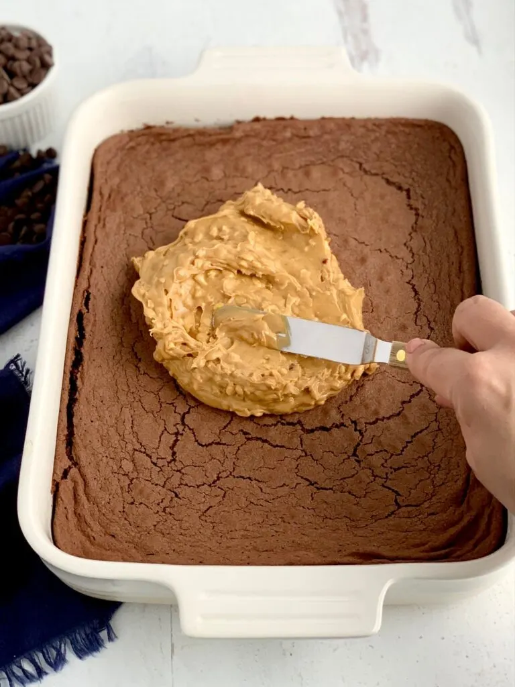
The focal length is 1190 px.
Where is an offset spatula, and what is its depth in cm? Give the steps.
Pixel: (324, 339)
Endpoints: (214, 313), (405, 359)
Size in pixels = √((405 − 214)² + (359 − 313)²) = 196 px
Real size ≈ 10.3 cm
Distance = focal length × real size ÷ size in pixels = 1190 × 10.3 ÷ 196 = 62.5 cm
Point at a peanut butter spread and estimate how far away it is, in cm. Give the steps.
Pixel: (256, 279)
Endpoints: (221, 206), (281, 412)
Size in pixels = √((281 − 221)² + (412 − 206)²) = 215 px
Real size ≈ 11.8 cm
Distance = focal length × real size ÷ size in pixels = 1190 × 11.8 ÷ 215 = 65.3 cm
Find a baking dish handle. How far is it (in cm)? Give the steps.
Pixel: (281, 601)
Endpoints: (178, 603), (382, 599)
Size in pixels = √((382 − 178)² + (603 − 599)²) = 204 px
Real size ≈ 9.9 cm
Distance = focal length × real size ÷ size in pixels = 1190 × 9.9 ÷ 204 = 57.8 cm
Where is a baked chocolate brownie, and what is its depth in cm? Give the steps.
Pixel: (273, 462)
Endpoints: (214, 562), (341, 119)
Size in pixels = √((341 − 214)² + (562 − 119)²) = 461 px
Real size ≈ 25.2 cm
Distance = focal length × real size ÷ size in pixels = 1190 × 25.2 ÷ 461 = 65.0 cm
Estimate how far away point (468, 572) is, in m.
0.585
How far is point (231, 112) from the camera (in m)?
0.727
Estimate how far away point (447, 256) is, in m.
0.692
